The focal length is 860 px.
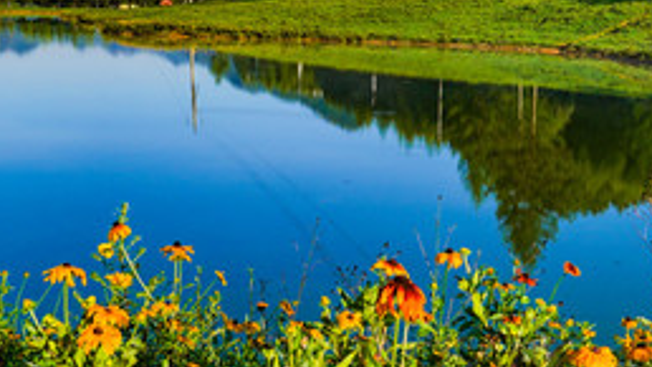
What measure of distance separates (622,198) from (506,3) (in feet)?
145

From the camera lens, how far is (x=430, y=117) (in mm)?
20072

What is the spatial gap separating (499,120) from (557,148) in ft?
12.2

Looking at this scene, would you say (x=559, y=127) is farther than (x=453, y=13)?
No

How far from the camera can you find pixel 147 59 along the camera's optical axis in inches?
1564

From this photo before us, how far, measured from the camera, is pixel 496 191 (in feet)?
40.3

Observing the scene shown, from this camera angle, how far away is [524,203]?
37.8 feet

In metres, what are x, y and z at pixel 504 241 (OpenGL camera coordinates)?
(2.02, -0.65, -9.54)

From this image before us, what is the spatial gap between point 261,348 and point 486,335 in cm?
142

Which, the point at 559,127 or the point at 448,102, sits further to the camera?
the point at 448,102

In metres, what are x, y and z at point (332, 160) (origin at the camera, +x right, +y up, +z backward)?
(0.14, 0.40, -15.10)

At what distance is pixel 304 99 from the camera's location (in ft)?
79.8

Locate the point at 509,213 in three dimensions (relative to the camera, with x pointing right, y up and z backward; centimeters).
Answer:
(237, -39, -1092)

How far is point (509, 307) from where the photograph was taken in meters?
4.28

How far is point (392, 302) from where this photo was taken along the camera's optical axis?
8.68 ft

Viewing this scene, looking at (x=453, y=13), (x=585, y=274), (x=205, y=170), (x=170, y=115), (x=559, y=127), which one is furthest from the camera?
(x=453, y=13)

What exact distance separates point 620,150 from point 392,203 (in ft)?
18.9

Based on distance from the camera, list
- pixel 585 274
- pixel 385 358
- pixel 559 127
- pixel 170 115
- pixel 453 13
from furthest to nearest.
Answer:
1. pixel 453 13
2. pixel 170 115
3. pixel 559 127
4. pixel 585 274
5. pixel 385 358

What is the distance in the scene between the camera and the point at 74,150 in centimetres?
1650

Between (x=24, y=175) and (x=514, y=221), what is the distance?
309 inches

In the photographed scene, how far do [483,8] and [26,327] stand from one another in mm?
51300

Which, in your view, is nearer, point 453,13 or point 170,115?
point 170,115

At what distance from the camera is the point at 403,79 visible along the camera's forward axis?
2850 cm
